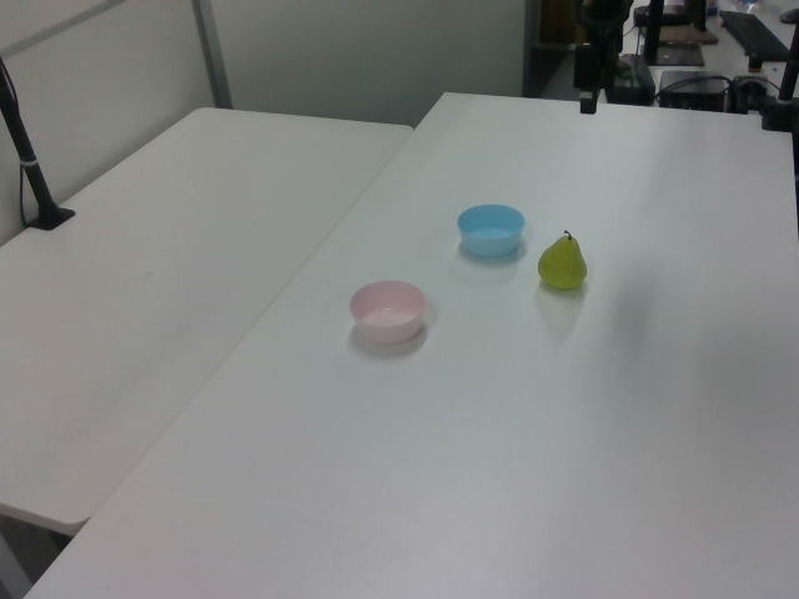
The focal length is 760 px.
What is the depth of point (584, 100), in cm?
105.2
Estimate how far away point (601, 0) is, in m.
0.98
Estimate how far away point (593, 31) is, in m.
1.01
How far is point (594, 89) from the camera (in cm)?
103.7
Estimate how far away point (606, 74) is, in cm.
111.9
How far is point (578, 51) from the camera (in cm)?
100.4
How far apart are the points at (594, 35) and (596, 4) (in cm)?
4.0
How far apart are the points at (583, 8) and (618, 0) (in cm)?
4.5
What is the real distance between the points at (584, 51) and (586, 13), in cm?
5.2
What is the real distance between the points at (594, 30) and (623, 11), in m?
0.04
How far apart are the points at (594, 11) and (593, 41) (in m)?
0.04
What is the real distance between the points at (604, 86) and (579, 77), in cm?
12.0
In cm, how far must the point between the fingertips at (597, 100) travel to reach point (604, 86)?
4.4
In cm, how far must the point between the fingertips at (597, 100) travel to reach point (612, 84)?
4.5
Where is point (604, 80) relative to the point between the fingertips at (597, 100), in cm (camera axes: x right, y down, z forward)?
1.7, -3.6, 2.3
